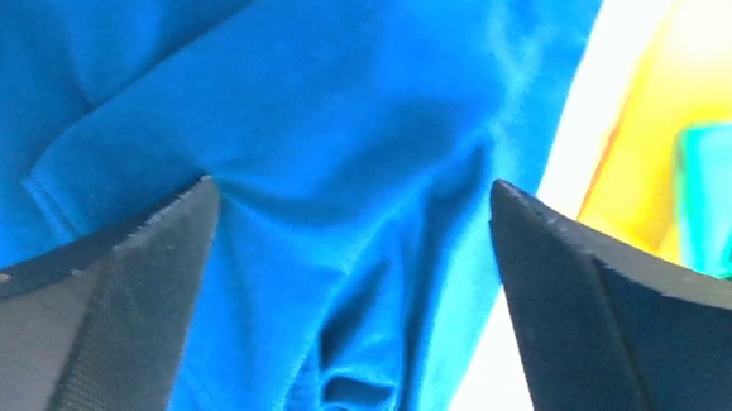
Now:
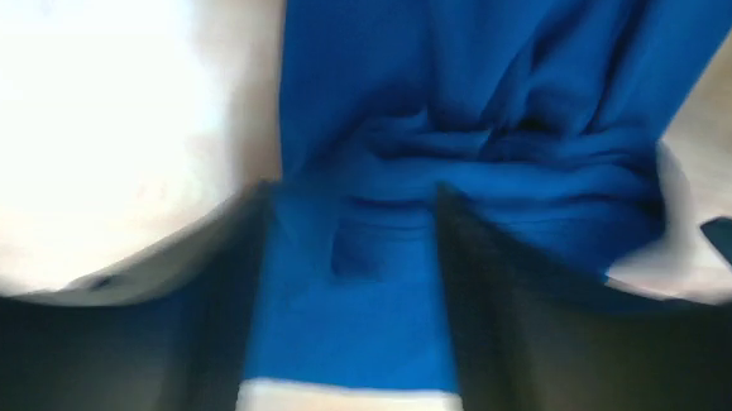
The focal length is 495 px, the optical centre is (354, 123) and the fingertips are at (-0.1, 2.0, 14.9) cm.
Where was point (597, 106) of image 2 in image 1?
[403, 390]
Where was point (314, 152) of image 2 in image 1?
out of view
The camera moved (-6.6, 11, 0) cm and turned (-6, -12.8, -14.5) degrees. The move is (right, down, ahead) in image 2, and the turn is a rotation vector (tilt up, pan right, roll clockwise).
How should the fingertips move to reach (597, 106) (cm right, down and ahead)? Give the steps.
Same point in image 1: (403, 390)
Lens distortion: small
Corrected for the turn = (403, 390) rotated by (6, 12.8, 14.5) degrees = (450, 351)
Shift in y = 351 - 106 = 245 px
Pixels from centre = 351 - 123 = 228 px
Depth = (focal length * move down - pixels from centre * move ahead) / shift = (495 * 11 - 228 * 0) / 245 = (5445 - 0) / 245 = 5445 / 245 = 22.2 cm
Right of the camera = (x - centre x) * depth / focal length = (597 - 354) * 22.2 / 495 = 10.9 cm
Down from the camera = (y - centre y) * depth / focal length = (106 - 123) * 22.2 / 495 = -0.8 cm
Offset = (right, down, depth) - fingertips = (10.9, -0.8, 22.2) - (-0.1, 2.0, 14.9) = (11.0, -2.8, 7.3) cm
Between the fingers? no
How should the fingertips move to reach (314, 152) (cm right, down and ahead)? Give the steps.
Same point in image 1: out of view, so can't triangulate
Depth: about 20.9 cm
Right of the camera = (x - centre x) * depth / focal length = (314 - 354) * 20.9 / 495 = -1.7 cm
Down from the camera = (y - centre y) * depth / focal length = (152 - 123) * 20.9 / 495 = 1.2 cm
Offset = (right, down, depth) - fingertips = (-1.7, 1.2, 20.9) - (-0.1, 2.0, 14.9) = (-1.6, -0.8, 6.0) cm
Between the fingers? no
